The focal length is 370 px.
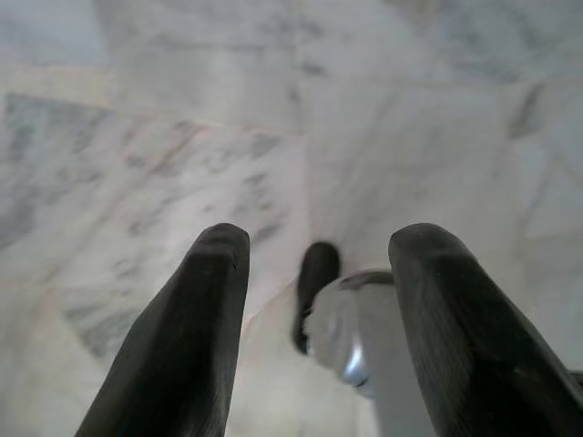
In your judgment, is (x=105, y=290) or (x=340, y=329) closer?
(x=340, y=329)

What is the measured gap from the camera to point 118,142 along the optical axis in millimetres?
636

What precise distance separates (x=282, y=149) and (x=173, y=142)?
189 millimetres

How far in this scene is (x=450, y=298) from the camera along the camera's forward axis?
2.67 inches

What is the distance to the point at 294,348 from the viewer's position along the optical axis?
647mm

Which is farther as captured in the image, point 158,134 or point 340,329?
point 158,134

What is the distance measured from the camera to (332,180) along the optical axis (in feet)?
2.15

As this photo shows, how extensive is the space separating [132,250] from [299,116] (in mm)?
371

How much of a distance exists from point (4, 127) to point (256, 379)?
1.982 feet

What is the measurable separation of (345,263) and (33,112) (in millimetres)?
593

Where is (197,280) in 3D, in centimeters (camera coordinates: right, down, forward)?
(-1.8, 1.2, 6.9)

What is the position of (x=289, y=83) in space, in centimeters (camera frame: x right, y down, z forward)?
(-1.2, -23.2, 65.2)

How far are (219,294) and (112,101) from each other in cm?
67.7

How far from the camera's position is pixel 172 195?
0.64 metres

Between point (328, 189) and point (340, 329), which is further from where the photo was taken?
point (328, 189)

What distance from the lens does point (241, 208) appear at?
0.65 m

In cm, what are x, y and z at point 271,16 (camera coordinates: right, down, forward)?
(-4.3, -34.9, 65.1)

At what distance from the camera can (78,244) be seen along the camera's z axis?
63.1cm

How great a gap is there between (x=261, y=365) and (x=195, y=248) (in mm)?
616

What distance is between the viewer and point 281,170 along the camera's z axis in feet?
2.13

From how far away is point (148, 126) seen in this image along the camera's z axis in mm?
638
